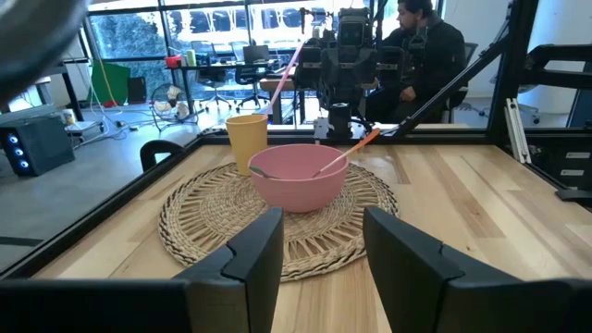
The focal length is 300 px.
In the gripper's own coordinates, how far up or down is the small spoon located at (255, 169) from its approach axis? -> The gripper should go 99 mm down.
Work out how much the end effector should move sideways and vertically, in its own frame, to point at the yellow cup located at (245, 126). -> You'd move 105 mm left and 54 mm down.
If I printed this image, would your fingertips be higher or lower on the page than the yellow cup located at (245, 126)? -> The fingertips are lower in the image.
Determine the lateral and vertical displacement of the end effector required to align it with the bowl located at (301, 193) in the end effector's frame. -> The gripper should go 7 mm left and 112 mm down.
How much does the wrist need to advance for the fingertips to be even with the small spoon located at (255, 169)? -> Close to 327 mm.
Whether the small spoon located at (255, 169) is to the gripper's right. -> No.
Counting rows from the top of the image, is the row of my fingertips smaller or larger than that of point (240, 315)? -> The row number is smaller for the fingertips.
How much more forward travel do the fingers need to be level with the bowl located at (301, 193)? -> Around 269 mm to go.
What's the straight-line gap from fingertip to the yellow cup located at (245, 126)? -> 445 mm away.
